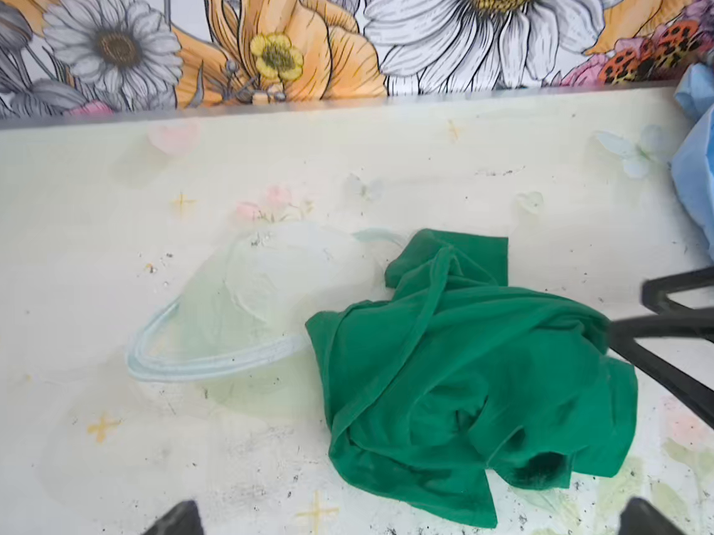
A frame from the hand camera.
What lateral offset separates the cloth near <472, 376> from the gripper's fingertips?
Right: 4.4 cm.
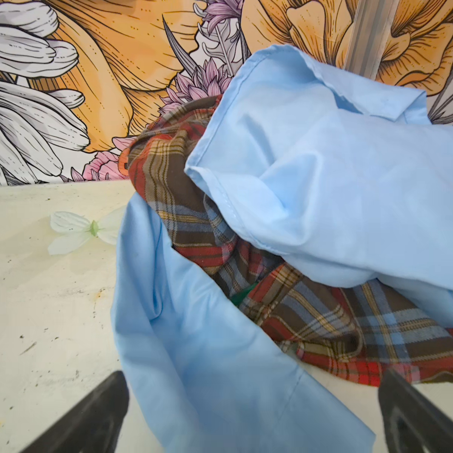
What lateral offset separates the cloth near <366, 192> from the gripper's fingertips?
Right: 7.1 cm.
